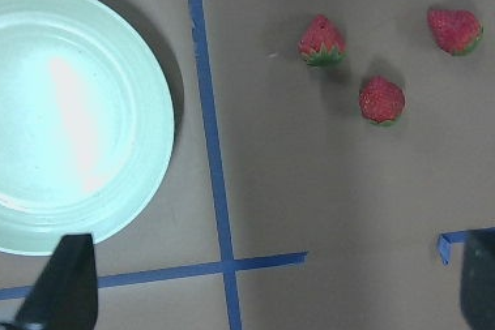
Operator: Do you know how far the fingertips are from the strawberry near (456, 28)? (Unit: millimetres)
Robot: 304 millimetres
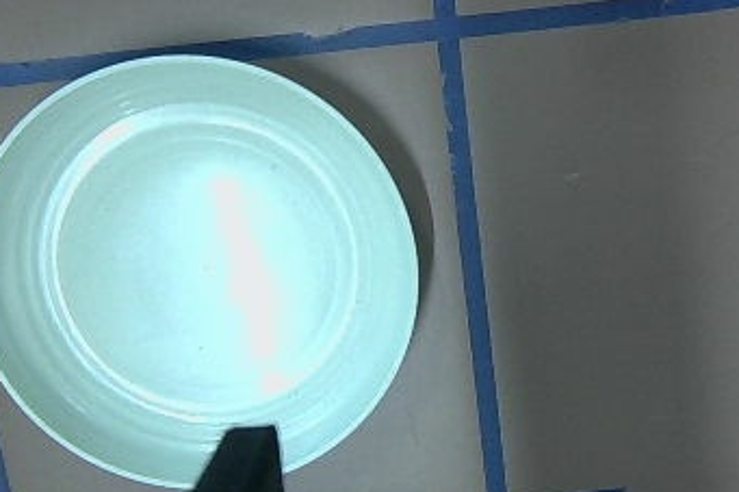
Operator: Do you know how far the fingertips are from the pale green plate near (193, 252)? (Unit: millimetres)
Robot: 344 millimetres
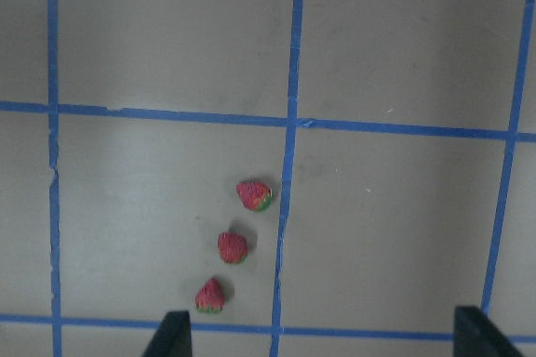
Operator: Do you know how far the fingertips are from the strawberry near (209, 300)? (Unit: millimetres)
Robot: 322 millimetres
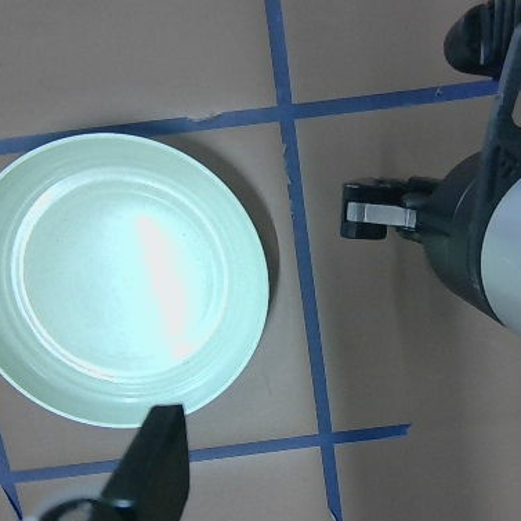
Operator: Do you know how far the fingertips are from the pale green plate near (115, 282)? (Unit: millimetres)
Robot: 321 millimetres
